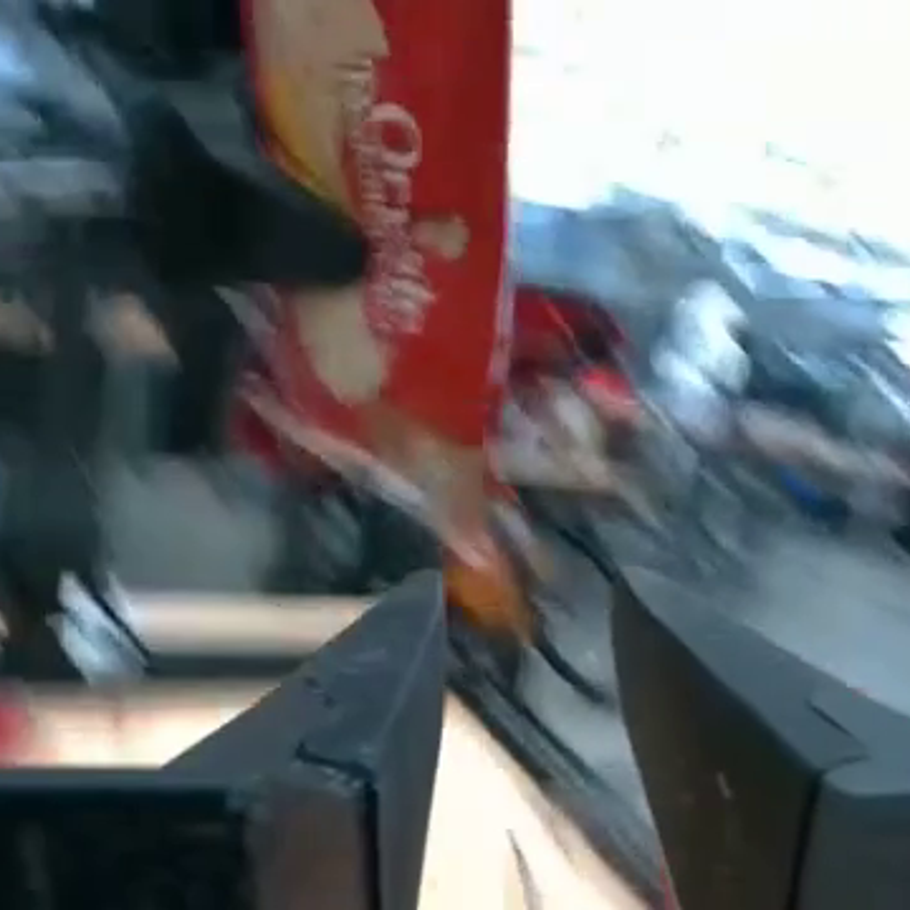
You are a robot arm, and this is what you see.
Along the gripper's pointing direction, would the popcorn bag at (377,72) lie beyond a 6 cm advance?
1) No 2) Yes
=> 2)
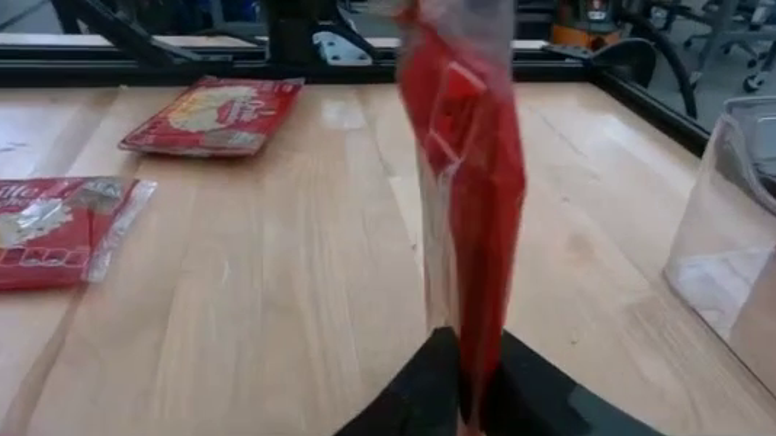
Along the gripper's pointing direction, would the red Orville packet at (218,122) lie beyond a 70 cm advance?
1) Yes 2) No
=> 2)
